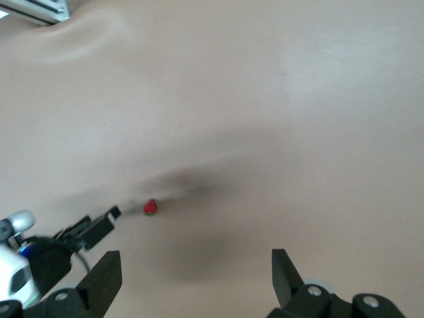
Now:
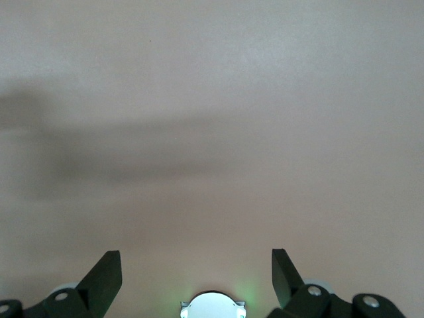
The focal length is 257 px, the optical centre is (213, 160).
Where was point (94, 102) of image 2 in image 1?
[223, 154]
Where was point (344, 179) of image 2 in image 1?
out of view
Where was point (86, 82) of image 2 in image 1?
[213, 134]
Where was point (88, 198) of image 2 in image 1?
[219, 258]
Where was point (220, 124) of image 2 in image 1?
[379, 160]
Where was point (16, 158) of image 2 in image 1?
[145, 220]
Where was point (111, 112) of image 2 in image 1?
[242, 163]
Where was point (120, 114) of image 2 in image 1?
[253, 164]
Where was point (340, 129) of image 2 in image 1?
out of view
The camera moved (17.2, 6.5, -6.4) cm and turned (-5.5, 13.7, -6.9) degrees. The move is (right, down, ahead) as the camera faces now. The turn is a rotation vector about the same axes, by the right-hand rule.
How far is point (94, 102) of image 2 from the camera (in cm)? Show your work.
Match in image 1: (223, 154)
Lens distortion: small
With the camera's turn undone = (223, 154) rotated by (5.5, -13.7, 6.9) degrees = (163, 126)
Shift in x = 163 - 94 = 69 px
Pixels from centre = 163 - 213 = -50 px
Depth = (focal length · move right - pixels from centre · move ahead) / shift = (257 · 17.2 - (-50) · (-6.4)) / 69 = (4420.4 - 320) / 69 = 4100.4 / 69 = 59.4 cm
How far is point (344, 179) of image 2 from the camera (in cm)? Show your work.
Match in image 1: out of view, so can't triangulate
Depth by eye ≈ 62.1 cm
